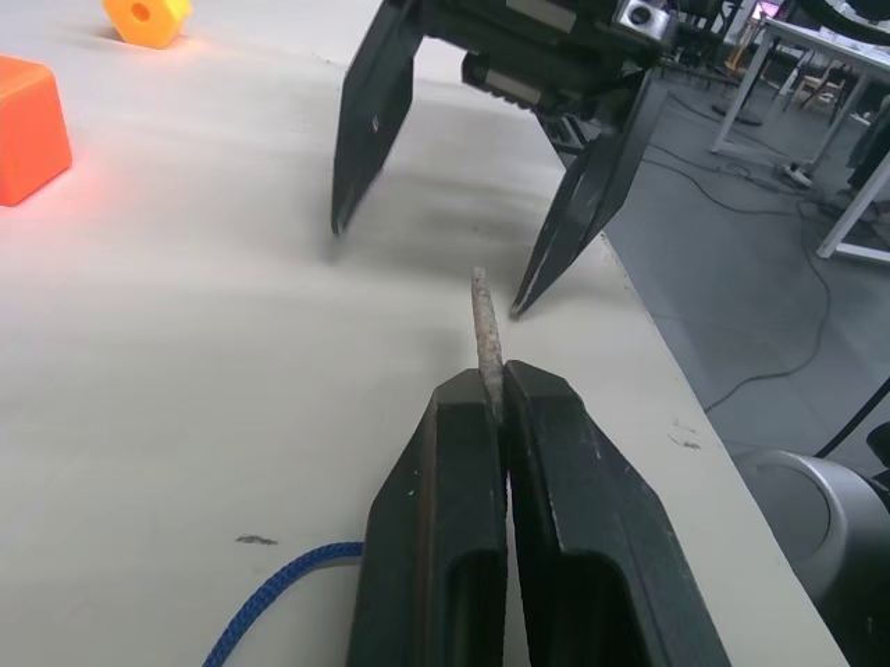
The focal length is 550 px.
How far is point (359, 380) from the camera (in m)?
0.122
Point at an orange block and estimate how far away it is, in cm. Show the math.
Pixel: (35, 152)
Opposite edges: (36, 64), (36, 189)
Size in the image = 189 − 64 = 125 px
Real size ≈ 3.2 cm
Depth = focal length × real size ÷ size in the image = 550 × 3.2 ÷ 125 = 14.1 cm
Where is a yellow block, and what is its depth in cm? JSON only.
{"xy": [146, 21], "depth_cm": 25.6}
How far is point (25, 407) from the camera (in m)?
0.099
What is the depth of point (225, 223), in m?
0.159
